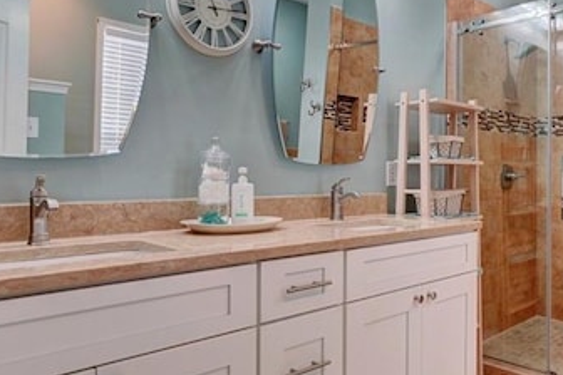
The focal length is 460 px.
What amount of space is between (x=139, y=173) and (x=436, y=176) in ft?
5.12

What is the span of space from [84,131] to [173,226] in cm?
40

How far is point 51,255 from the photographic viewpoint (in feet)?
4.35

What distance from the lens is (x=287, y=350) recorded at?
4.14ft

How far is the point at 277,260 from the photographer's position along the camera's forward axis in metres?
1.24

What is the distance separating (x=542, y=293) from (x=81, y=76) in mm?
2750

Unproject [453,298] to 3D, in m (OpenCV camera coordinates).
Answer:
(0.67, 0.43, 1.70)

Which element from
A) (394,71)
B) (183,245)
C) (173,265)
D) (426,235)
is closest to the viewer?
(173,265)

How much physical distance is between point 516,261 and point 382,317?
1692mm

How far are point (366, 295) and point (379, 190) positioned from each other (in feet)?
3.03

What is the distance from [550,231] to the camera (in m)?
2.58

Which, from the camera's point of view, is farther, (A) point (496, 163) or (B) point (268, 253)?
(A) point (496, 163)

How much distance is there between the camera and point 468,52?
8.45 feet

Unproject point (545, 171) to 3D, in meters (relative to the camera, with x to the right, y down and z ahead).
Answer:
(1.59, -0.09, 2.52)

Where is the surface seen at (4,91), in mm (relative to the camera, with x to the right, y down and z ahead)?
(-724, -264, 1397)

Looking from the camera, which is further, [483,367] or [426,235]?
[483,367]

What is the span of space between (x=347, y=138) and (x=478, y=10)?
4.59 feet

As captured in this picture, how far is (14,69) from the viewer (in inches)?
55.3

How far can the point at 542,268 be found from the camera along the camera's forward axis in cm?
265

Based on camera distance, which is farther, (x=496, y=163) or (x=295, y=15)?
(x=496, y=163)

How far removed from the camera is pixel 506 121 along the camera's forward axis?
2660 millimetres

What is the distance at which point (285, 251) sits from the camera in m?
1.25

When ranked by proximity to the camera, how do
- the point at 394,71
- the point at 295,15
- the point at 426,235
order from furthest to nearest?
the point at 394,71 → the point at 295,15 → the point at 426,235
